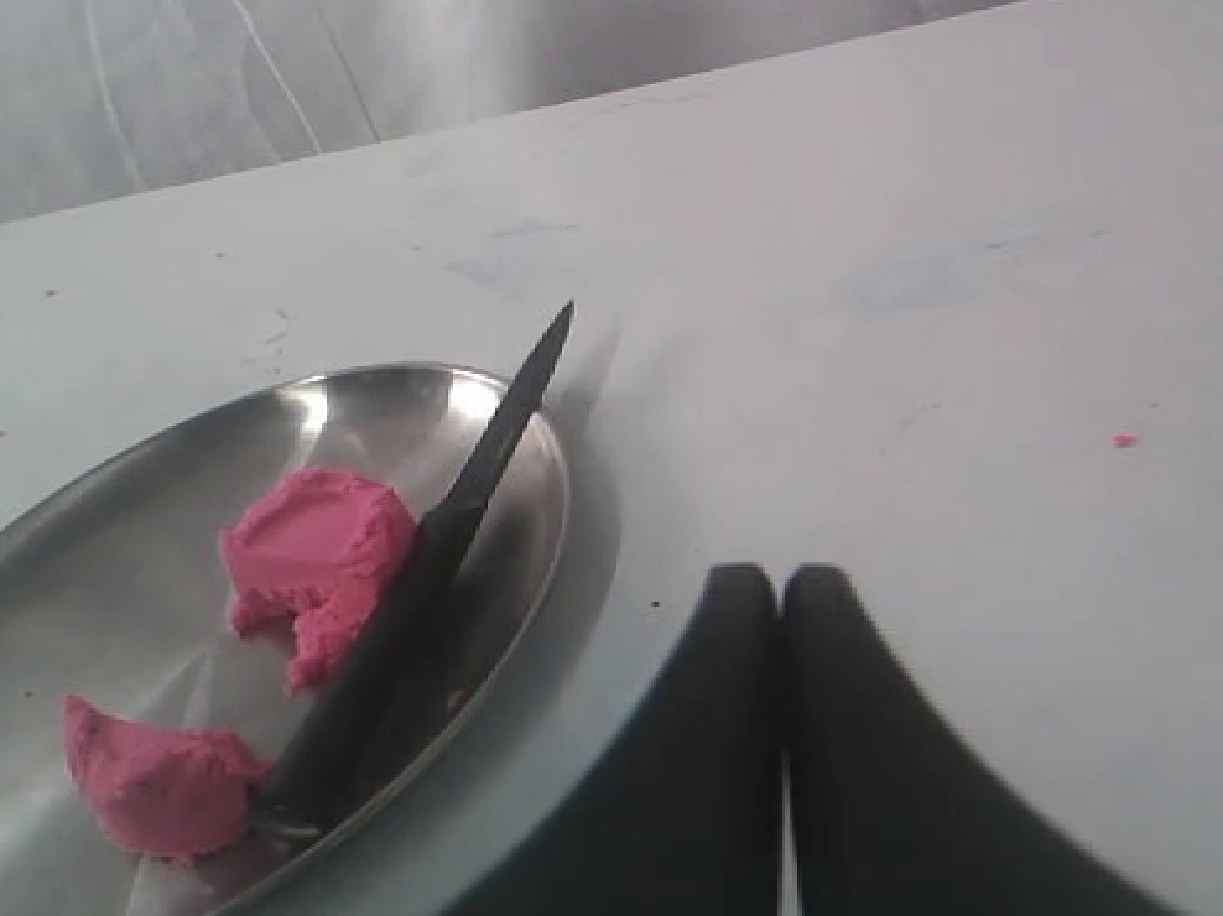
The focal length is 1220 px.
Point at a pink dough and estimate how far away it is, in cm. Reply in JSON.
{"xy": [315, 550], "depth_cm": 40.8}
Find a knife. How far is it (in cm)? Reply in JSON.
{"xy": [298, 803], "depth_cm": 33.6}
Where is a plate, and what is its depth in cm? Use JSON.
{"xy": [100, 595], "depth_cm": 45.5}
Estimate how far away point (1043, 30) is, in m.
0.705
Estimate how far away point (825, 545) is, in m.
0.394
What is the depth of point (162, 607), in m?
0.444
